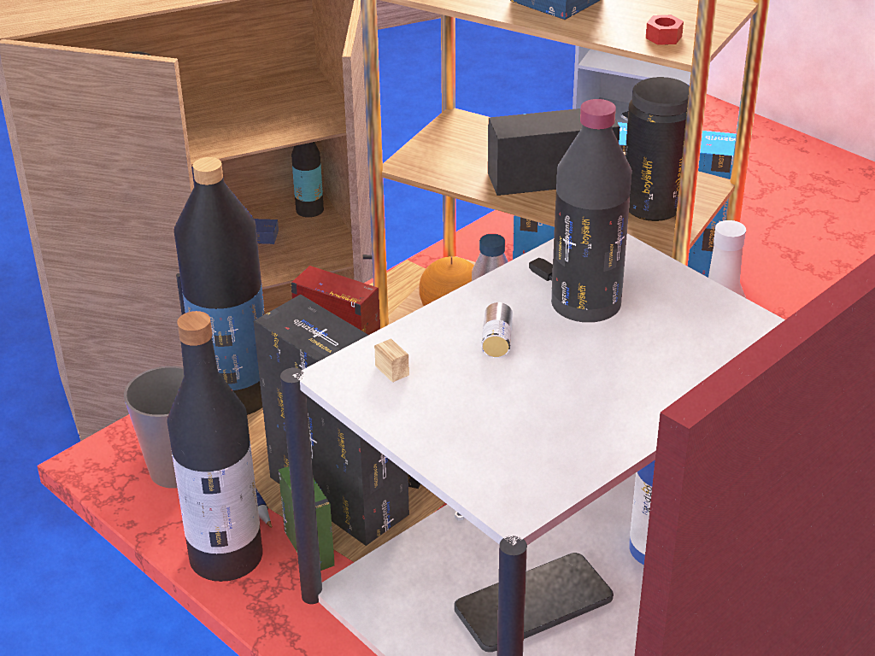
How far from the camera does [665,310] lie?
1368 millimetres

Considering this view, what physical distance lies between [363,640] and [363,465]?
0.170 m

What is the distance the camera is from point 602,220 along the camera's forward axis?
1.288m

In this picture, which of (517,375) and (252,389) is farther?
(252,389)

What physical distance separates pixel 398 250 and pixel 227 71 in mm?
785

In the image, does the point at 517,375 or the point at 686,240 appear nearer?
the point at 517,375

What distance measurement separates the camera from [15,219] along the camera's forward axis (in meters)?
3.720

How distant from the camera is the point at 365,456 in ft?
4.760

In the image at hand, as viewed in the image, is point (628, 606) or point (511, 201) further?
point (511, 201)

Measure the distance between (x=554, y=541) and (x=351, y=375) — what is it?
341mm

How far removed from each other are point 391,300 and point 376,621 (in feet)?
1.801

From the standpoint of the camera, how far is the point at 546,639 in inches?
55.31

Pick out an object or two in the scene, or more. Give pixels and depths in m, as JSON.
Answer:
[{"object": "battery", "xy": [496, 330], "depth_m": 1.303}, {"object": "jar", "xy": [655, 146], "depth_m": 1.533}]

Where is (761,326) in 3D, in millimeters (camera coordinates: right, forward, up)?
(298, 1346, 1)

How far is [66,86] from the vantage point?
244.0 cm

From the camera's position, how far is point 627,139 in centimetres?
156.0

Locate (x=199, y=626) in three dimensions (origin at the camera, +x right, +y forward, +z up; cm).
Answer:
(-42.7, 262.5, -53.5)

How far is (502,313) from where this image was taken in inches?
52.15
